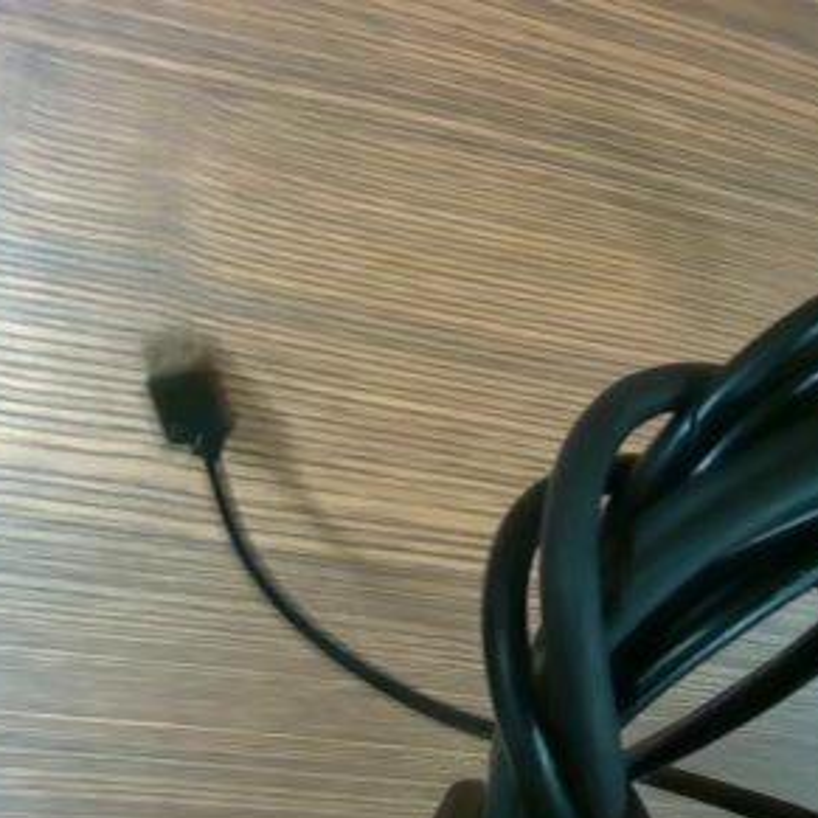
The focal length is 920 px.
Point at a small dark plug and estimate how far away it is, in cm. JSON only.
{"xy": [186, 383], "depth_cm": 21.2}
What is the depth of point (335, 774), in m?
0.23
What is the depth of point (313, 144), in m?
0.21
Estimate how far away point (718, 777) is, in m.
0.25
